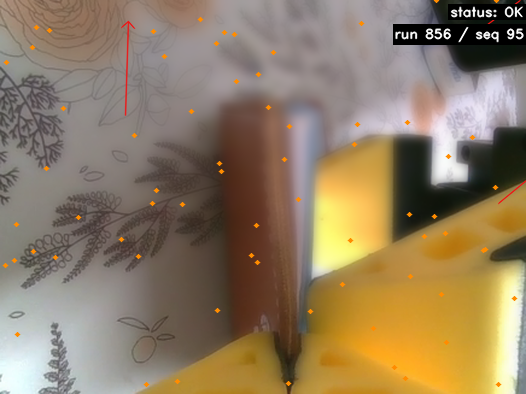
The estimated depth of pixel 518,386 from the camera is 8 cm.
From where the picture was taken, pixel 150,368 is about 14 cm away.
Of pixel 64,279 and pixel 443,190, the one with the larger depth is pixel 443,190.
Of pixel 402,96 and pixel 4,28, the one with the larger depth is pixel 402,96.
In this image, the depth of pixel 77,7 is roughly 13 cm.
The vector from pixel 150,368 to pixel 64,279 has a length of 4 cm.
